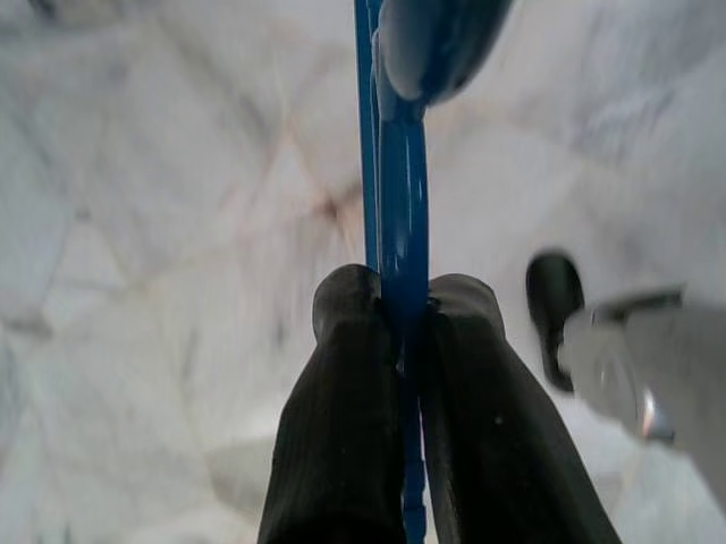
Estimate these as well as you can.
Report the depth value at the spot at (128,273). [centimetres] I'd estimate 79.7 cm.
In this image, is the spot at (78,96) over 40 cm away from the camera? yep
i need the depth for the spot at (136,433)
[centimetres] Around 80.9 cm.
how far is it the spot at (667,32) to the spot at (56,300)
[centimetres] roughly 104.0 cm
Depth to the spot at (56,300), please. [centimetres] That's 84.4 cm.
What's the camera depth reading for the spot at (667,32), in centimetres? About 56.8 cm from the camera.
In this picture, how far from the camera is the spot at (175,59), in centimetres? About 74.5 cm from the camera.
